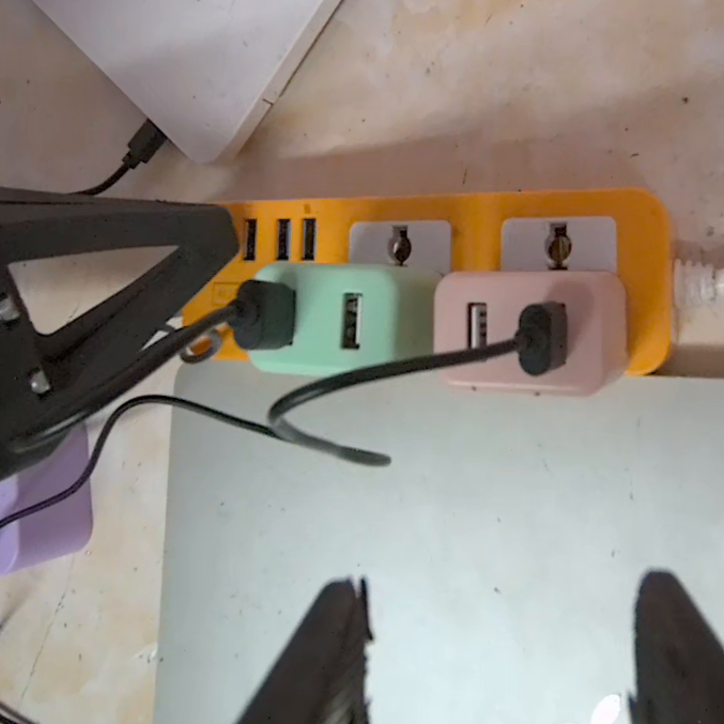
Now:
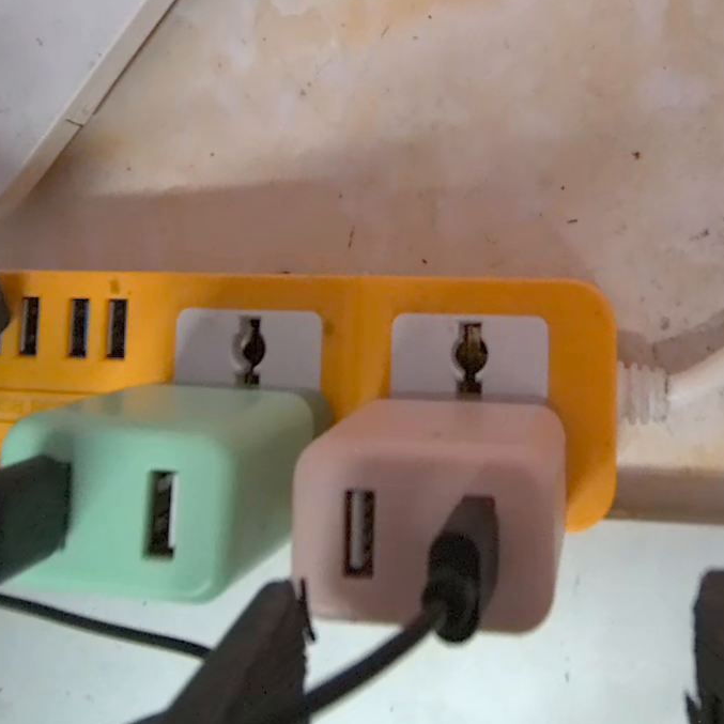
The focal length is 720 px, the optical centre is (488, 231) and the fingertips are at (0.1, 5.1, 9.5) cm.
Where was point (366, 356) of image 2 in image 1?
[482, 247]
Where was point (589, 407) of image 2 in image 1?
[648, 281]
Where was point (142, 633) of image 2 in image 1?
[329, 444]
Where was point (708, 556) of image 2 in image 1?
out of view
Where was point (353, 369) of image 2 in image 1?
[473, 255]
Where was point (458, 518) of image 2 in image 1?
[538, 303]
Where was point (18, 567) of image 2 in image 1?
[270, 343]
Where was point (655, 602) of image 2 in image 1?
[699, 439]
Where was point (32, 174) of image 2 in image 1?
[240, 139]
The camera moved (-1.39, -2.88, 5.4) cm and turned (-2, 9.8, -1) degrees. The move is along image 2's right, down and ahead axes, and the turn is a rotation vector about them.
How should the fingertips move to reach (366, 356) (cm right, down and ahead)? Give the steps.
In image 1: (482, 247)
Lens distortion: small
Without the rotation = (482, 247) rotated by (2, -9.8, 1) degrees = (357, 221)
Parallax in y = 221 - 356 = -135 px
Pixels from centre = 221 - 231 = -10 px
Depth = (focal length * move down - pixels from centre * move ahead) / parallax = (720 * (-2.88) - (-10) * 5.4) / (-135) = (-2073.6 - (-54)) / (-135) = -2019.6 / (-135) = 15.0 cm
Right of the camera ≈ -2.6 cm
Down from the camera ≈ 2.4 cm
From the fingertips = (right, down, depth) - fingertips = (-2.6, 2.4, 15.0) - (0.1, 5.1, 9.5) = (-2.7, -2.7, 5.5) cm
Between the fingers? no
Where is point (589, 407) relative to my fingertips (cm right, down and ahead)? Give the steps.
In image 1: (648, 281)
Lens distortion: small
Without the rotation = (648, 281) rotated by (2, -9.8, 1) degrees = (521, 257)
Parallax in y = 257 - 407 = -150 px
Pixels from centre = 257 - 231 = 26 px
Depth = (focal length * move down - pixels from centre * move ahead) / parallax = (720 * (-2.88) - 26 * 5.4) / (-150) = (-2073.6 - 140.4) / (-150) = -2214 / (-150) = 14.8 cm
Right of the camera ≈ 2.1 cm
Down from the camera ≈ 3.4 cm
From the fingertips = (right, down, depth) - fingertips = (2.1, 3.4, 14.8) - (0.1, 5.1, 9.5) = (2.0, -1.7, 5.3) cm
Between the fingers? no
